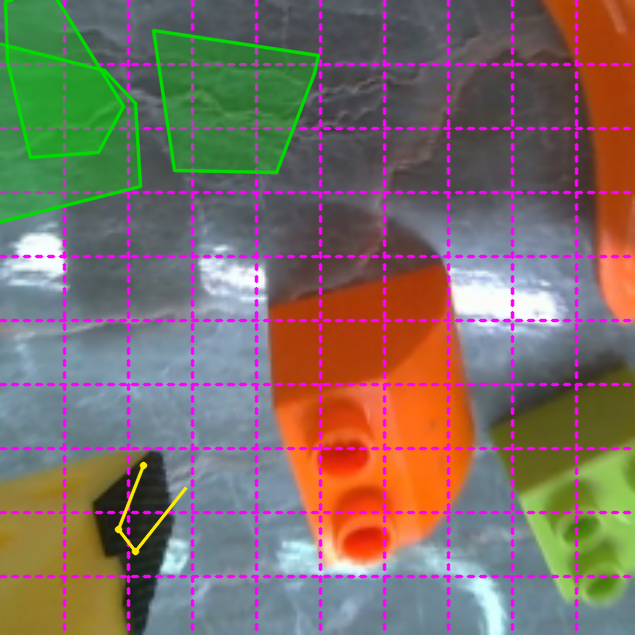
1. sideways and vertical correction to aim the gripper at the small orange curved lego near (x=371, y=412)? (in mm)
7 left, then 5 up
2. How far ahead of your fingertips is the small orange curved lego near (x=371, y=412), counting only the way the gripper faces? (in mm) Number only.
8
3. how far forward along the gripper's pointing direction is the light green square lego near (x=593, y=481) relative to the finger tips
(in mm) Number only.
25
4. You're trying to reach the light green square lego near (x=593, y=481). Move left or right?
right
